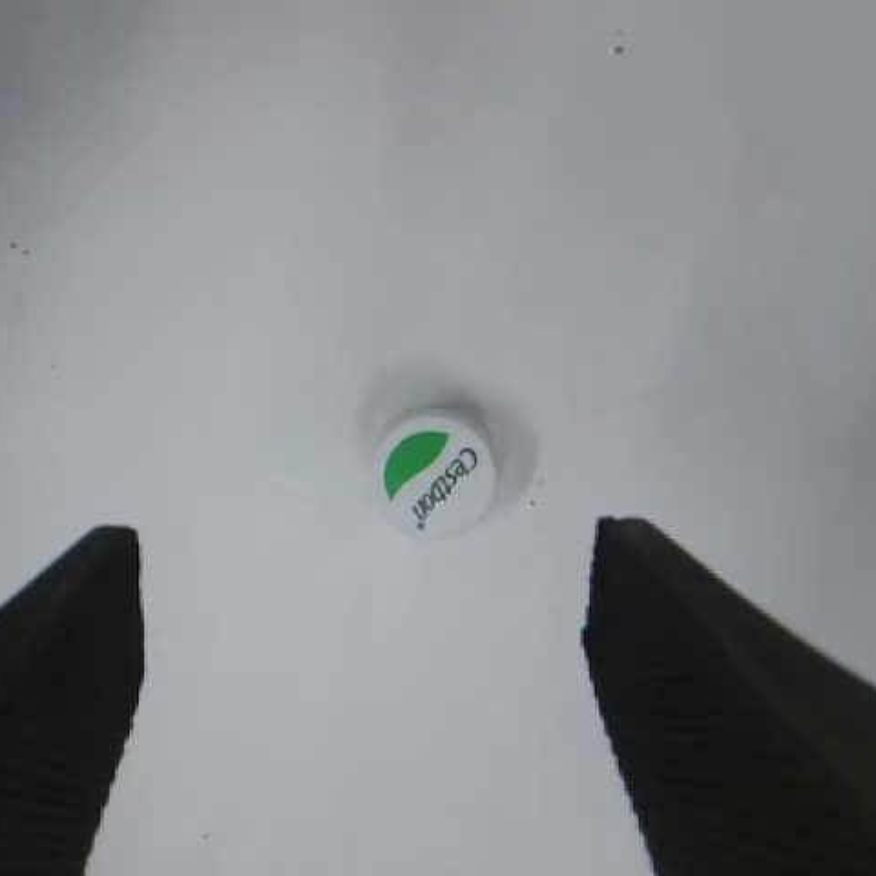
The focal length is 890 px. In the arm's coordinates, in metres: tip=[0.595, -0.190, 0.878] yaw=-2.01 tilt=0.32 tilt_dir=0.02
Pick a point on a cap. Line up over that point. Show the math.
Cap: at (433, 477)
Going straight down, the gripper lands at: (414, 462)
Error right in the picture ≈ 0.005 m
Error up in the picture ≈ -0.003 m
Picture right, in the arm's axes = (cos(yaw), sin(yaw)) = (cos(-2.01), sin(-2.01)) = (-0.425, -0.905)
Picture up, in the arm's axes = (-sin(yaw), cos(yaw)) = (0.905, -0.425)
Move = error right × picture right + error up × picture up = 0.005 × (-0.425, -0.905) + (-0.003) × (0.905, -0.425) = (-0.005, -0.003) m
New position = tip + move = (0.595, -0.190) + (-0.005, -0.003) = (0.590, -0.193) m
Distance to move = √((-0.005)² + (-0.003)²) = 0.006 m
Lined up before moving (within 0.02 m)? 0.006 < 0.02, so yes
